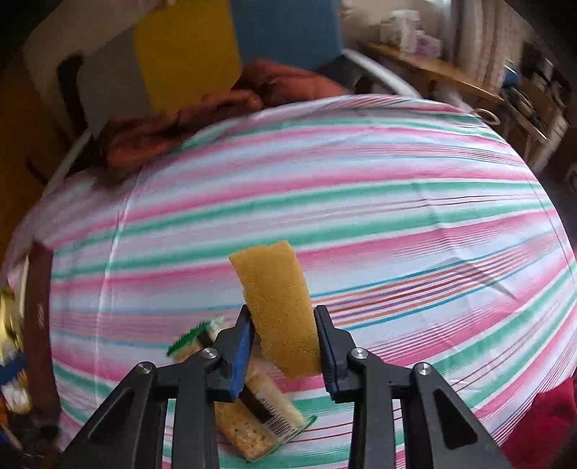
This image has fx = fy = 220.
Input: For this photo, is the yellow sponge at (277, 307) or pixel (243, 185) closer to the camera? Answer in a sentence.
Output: Comparing the yellow sponge at (277, 307) with pixel (243, 185), the nearer to the camera is the yellow sponge at (277, 307).
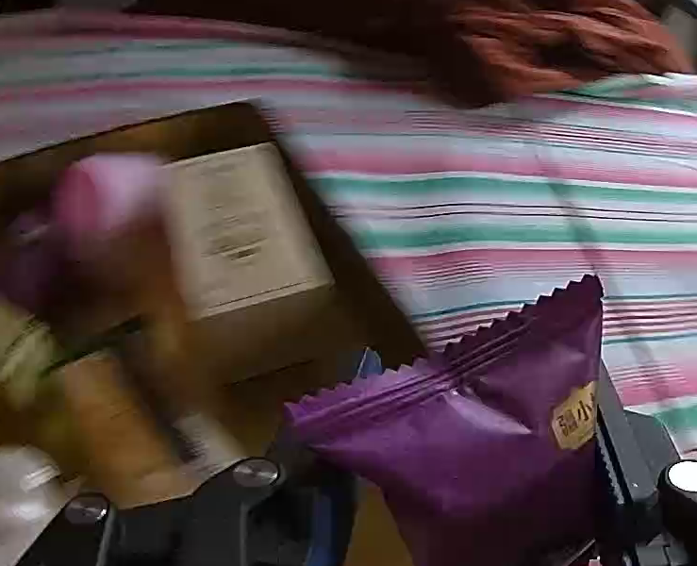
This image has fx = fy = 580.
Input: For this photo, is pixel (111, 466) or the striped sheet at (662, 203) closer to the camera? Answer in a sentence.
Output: Comparing pixel (111, 466) with the striped sheet at (662, 203), the nearer to the camera is pixel (111, 466).
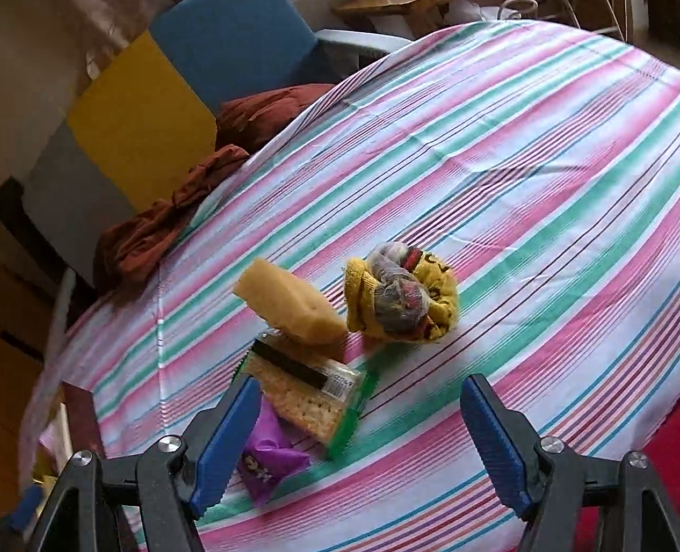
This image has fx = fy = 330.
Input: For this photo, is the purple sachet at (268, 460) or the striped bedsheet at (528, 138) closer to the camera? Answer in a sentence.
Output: Comparing the purple sachet at (268, 460) with the striped bedsheet at (528, 138), the nearer to the camera is the purple sachet.
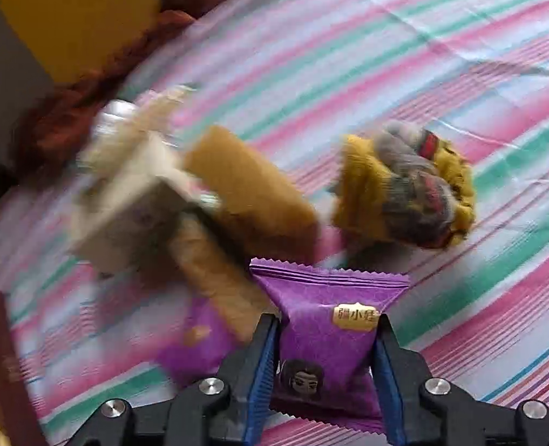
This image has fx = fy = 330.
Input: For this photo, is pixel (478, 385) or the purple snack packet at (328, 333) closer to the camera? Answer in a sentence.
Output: Comparing pixel (478, 385) with the purple snack packet at (328, 333), the nearer to the camera is the purple snack packet at (328, 333).
